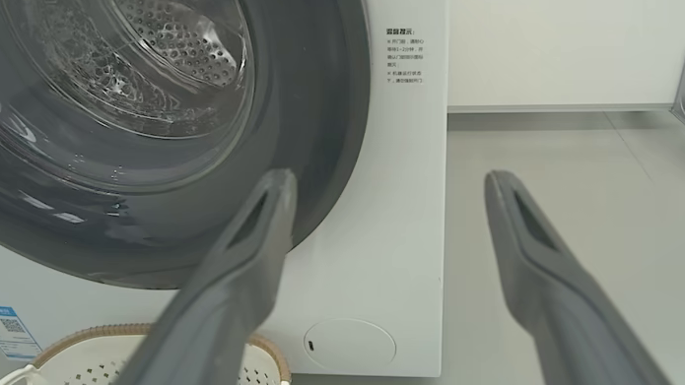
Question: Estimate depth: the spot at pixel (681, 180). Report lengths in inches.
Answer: It's about 35.4 inches away.

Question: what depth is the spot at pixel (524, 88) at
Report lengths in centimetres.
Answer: 101.9 centimetres.

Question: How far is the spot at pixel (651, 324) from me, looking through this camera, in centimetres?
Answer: 64.4 centimetres from the camera.

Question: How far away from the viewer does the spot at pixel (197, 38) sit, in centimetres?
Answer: I'd say 42.0 centimetres.

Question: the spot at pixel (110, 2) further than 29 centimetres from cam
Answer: yep

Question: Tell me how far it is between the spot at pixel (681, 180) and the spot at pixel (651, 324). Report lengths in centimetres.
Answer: Roughly 40.4 centimetres.

